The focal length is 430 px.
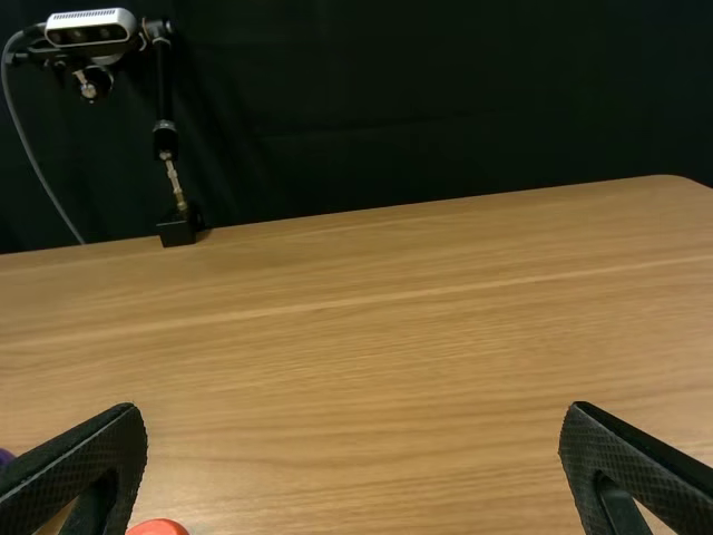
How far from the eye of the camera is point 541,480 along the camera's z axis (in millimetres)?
243

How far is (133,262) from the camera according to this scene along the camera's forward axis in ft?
1.83

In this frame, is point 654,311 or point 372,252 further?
point 372,252

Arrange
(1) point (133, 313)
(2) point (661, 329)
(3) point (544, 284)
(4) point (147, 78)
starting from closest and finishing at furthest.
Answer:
(2) point (661, 329), (3) point (544, 284), (1) point (133, 313), (4) point (147, 78)

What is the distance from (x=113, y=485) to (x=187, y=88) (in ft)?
2.18

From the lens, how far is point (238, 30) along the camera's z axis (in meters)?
0.60

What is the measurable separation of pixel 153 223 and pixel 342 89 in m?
0.38

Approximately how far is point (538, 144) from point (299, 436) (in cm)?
60.3

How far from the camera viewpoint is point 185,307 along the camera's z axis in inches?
17.73

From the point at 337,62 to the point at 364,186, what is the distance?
7.54 inches

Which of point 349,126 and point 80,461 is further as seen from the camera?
point 349,126

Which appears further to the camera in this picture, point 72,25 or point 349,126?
point 349,126

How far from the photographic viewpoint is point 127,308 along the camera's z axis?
462mm

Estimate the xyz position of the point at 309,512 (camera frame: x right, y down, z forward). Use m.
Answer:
(-0.023, 0.138, 0.243)

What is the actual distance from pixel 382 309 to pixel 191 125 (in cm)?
45.8

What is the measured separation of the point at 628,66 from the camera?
2.070 ft

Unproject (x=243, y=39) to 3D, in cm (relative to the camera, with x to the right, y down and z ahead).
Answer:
(-15.0, -32.6, 60.8)

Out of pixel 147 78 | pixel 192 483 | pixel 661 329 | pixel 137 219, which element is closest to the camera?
pixel 192 483

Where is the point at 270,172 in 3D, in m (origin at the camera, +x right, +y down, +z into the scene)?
(-0.128, -0.158, 0.701)

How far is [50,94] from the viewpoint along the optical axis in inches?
24.66

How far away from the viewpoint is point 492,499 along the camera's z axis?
0.777ft

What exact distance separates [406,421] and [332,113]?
505 mm

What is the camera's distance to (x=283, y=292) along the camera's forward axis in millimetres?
452
